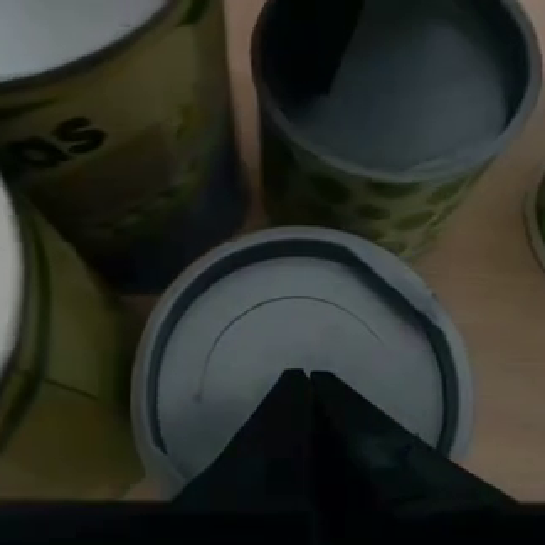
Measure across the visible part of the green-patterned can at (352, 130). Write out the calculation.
Real size ≈ 5.7 cm
Edges: (261, 130), (518, 130)
Size in pixels = 518 - 261 = 257 px
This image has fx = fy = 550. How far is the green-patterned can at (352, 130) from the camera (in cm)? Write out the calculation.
Distance = focal length * real size / size in pixels = 550 * 5.7 / 257 = 12.2 cm
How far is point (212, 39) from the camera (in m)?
0.097
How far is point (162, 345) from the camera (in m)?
0.113
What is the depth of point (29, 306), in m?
0.069
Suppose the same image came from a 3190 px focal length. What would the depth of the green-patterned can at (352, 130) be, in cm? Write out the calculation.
Distance = focal length * real size / size in pixels = 3190 * 5.7 / 257 = 70.8 cm
